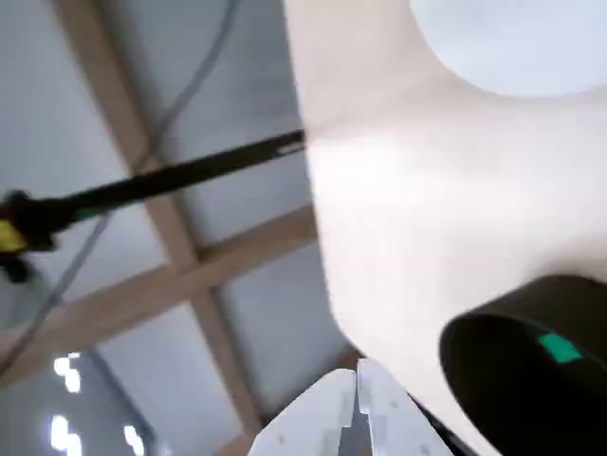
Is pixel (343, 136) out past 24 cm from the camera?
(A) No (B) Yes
(B) Yes
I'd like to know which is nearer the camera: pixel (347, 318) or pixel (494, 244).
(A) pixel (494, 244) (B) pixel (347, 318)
(A) pixel (494, 244)
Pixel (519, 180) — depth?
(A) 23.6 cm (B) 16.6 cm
(A) 23.6 cm
